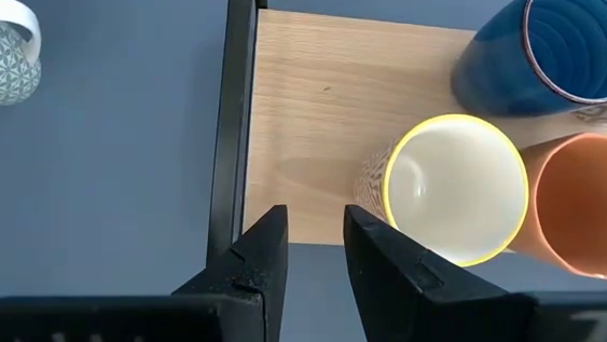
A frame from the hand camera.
More than 600 mm between the camera and the point at (114,210)?
=> No.
Depth to the point at (116,185), please.
=> It's roughly 319 mm from the lens.
How far away does the yellow-rimmed cream mug near (455,191) sit from the point where this was shot?
=> About 253 mm.
Does the camera see the point at (231,27) at a greater distance than the point at (504,224)?
=> No.
Which is closer: the point at (430,38), the point at (592,178)?
=> The point at (592,178), it seems.
From this vantage point, how far off is the point at (592,15)?
=> It's about 240 mm away.
